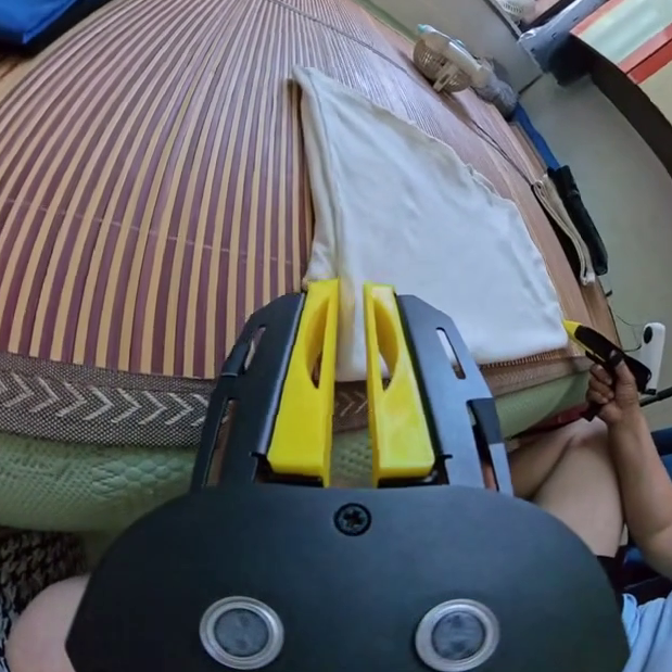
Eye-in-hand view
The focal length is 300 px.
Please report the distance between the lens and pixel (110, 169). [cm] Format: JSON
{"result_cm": 24.6}
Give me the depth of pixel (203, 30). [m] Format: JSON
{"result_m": 0.384}
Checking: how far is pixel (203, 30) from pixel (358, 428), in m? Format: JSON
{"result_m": 0.785}
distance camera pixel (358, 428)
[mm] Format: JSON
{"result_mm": 370}
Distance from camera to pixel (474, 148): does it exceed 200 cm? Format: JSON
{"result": false}
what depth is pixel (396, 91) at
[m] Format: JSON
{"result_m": 0.781}
